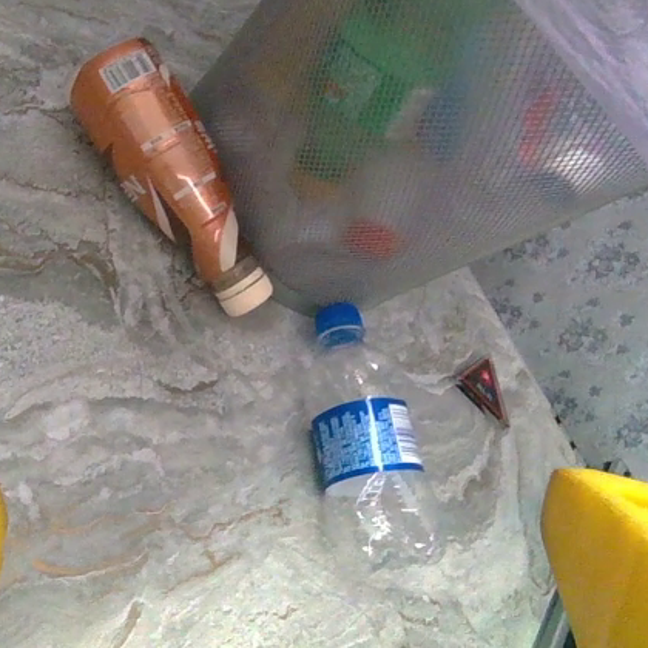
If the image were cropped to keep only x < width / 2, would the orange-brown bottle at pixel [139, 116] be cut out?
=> No.
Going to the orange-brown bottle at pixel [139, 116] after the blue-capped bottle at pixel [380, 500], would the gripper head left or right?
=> Left.
